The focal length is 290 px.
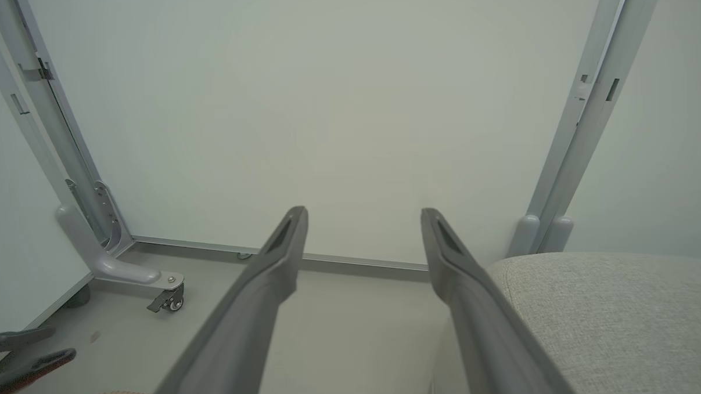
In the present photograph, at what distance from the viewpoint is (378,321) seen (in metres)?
0.62

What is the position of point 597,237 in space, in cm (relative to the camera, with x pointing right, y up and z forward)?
(50.1, -8.2, 55.8)

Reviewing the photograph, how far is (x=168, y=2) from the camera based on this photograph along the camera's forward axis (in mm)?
444

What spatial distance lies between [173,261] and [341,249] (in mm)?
481

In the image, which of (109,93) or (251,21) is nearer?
(251,21)

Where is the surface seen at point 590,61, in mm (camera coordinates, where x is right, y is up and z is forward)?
(369, 208, 414)

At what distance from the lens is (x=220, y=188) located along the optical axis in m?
0.62

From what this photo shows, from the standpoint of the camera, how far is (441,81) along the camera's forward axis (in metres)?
0.46

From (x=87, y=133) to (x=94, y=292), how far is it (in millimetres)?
386

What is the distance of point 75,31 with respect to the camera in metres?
0.49

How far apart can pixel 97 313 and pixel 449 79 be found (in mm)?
885

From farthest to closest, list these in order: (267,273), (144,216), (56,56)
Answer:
(144,216) > (56,56) > (267,273)

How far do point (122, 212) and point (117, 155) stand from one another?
6.61 inches

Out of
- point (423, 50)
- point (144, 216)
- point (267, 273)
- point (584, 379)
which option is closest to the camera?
point (267, 273)

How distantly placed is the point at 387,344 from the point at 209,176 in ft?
1.67

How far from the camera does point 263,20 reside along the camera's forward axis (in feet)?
1.45

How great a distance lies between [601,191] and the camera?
0.51m

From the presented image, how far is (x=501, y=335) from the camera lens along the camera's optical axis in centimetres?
6.2

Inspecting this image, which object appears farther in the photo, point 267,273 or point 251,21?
point 251,21

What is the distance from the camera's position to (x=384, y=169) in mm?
548

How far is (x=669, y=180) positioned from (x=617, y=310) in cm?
44.3

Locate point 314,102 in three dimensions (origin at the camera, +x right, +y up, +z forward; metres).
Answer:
(-0.063, 0.167, 0.501)

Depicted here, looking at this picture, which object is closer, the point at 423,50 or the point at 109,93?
the point at 423,50
